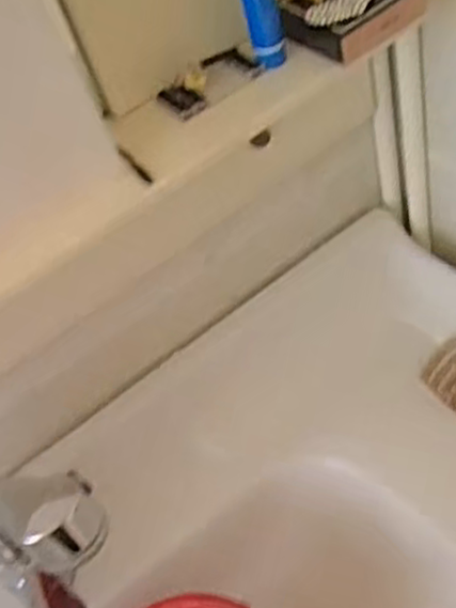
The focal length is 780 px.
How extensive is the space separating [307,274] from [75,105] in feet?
1.167

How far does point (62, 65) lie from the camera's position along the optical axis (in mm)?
525

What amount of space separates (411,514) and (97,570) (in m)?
0.304

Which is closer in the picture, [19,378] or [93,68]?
[93,68]

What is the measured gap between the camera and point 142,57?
23.82 inches

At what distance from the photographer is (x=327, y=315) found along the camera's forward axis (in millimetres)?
795

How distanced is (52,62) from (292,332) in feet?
1.202

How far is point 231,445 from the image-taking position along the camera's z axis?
2.544ft

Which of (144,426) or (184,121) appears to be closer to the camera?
(184,121)

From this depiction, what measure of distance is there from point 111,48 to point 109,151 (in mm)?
88

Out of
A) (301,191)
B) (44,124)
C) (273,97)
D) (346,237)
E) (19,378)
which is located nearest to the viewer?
(44,124)

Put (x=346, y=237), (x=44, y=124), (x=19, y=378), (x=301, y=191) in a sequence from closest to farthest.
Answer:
(x=44, y=124), (x=19, y=378), (x=301, y=191), (x=346, y=237)

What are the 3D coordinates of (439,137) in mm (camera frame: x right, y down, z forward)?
(206, -161, 765)

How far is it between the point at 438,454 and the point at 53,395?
1.183 ft

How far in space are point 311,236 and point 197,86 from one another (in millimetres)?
274

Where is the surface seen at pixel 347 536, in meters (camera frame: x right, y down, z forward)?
(0.114, 0.224, 0.724)

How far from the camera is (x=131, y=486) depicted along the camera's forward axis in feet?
2.511

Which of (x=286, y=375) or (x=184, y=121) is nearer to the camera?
(x=184, y=121)

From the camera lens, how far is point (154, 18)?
0.601 metres

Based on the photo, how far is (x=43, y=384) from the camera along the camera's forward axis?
2.356 ft

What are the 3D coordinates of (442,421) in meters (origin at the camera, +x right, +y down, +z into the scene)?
(0.201, 0.109, 0.709)

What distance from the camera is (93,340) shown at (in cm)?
72.3

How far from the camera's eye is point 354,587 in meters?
0.709
